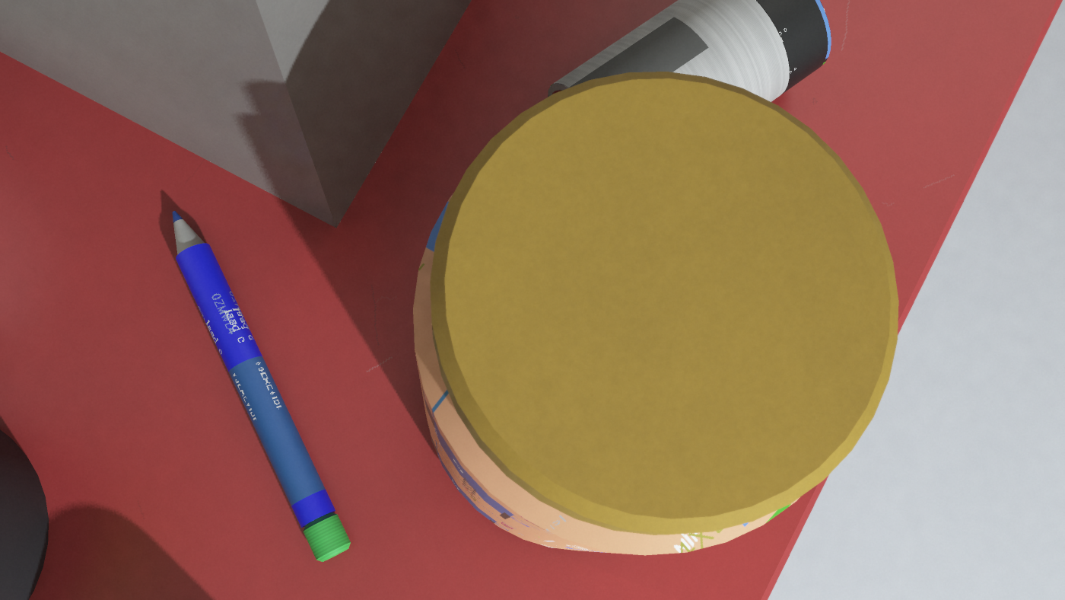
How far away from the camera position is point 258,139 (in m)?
0.220

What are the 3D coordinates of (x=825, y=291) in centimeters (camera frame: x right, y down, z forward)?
(4.1, -0.1, 14.9)

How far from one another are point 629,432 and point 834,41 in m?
0.176

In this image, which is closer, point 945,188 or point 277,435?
point 277,435

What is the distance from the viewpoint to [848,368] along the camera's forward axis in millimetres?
147

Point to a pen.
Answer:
[259,394]

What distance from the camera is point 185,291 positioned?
0.254 metres

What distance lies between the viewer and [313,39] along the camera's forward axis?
0.180 m

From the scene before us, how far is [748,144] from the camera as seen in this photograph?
0.503ft

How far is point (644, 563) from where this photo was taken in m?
0.248

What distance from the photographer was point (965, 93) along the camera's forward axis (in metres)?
0.281

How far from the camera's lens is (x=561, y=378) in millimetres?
144

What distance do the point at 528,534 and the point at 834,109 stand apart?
14.4cm

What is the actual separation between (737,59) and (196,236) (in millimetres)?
132

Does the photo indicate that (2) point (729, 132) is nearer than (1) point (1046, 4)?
Yes

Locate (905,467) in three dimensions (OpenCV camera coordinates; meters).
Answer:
(0.317, 0.142, 0.908)

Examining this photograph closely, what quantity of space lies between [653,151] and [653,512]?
0.050 m

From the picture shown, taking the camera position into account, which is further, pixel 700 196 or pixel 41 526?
pixel 41 526
